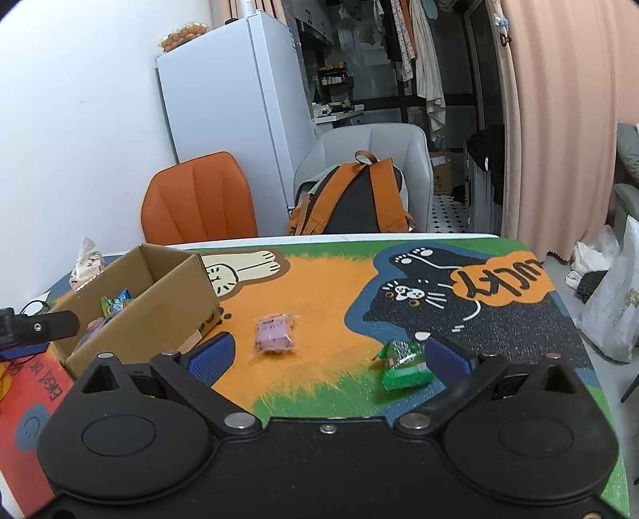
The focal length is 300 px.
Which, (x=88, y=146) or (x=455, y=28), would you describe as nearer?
(x=88, y=146)

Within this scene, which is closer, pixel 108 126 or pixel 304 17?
pixel 108 126

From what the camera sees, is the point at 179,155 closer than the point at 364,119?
Yes

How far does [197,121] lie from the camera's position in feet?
3.539

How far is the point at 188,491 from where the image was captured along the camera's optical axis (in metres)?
0.034

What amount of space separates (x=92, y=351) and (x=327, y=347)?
24.3 cm

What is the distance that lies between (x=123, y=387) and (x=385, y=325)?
289 mm

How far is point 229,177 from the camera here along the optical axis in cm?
107.5

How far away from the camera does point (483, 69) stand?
215.5 centimetres

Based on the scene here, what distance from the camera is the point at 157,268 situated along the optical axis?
0.391 meters

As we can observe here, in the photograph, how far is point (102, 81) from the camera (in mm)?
732

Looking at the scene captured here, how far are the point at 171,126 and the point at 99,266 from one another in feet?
2.781

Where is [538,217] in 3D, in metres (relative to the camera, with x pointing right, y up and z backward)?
(1.184, 0.254, -1.359)

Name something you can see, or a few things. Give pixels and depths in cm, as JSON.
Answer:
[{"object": "open brown cardboard box", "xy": [160, 296], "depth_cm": 27.9}, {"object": "green wrapped snack", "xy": [403, 359], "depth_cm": 23.3}, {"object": "pink wrapped snack", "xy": [274, 333], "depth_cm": 30.3}, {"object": "cartoon-cat printed table mat", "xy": [320, 288], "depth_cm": 41.0}, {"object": "orange-and-black backpack", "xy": [356, 200], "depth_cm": 78.8}, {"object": "orange padded chair", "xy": [200, 200], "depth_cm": 112.1}]

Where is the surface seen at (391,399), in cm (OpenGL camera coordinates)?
(5.5, -11.8, -23.7)

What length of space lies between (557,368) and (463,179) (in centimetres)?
298.6

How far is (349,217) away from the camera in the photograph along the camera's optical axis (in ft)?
2.546

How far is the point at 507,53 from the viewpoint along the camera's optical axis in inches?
37.89
